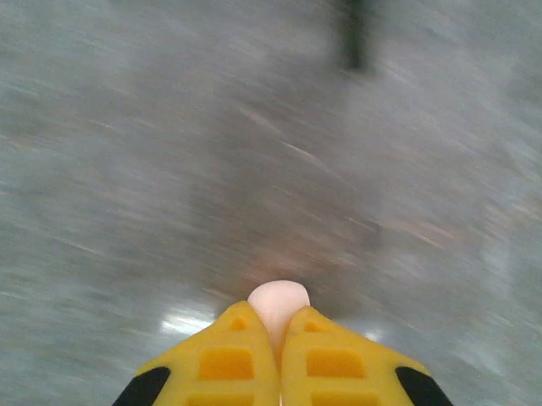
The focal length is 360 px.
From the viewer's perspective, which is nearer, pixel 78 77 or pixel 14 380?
pixel 78 77

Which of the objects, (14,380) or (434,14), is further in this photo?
(14,380)

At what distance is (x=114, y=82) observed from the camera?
3.31 inches

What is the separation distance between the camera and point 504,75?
8.0cm

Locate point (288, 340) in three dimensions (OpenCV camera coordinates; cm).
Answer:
(0.4, 2.9, 7.4)

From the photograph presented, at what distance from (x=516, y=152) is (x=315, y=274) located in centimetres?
5.9

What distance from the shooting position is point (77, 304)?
0.101 m

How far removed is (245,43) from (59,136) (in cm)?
5.1

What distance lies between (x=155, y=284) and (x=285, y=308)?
37 millimetres

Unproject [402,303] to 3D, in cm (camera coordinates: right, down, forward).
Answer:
(3.7, 2.8, 9.8)

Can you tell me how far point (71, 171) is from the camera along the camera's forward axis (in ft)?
0.297

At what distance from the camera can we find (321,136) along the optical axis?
0.086m

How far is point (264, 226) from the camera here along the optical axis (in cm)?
9.3

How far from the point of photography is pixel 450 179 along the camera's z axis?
0.088 metres

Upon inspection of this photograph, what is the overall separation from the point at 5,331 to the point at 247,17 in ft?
0.358

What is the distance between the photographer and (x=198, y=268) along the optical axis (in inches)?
3.81
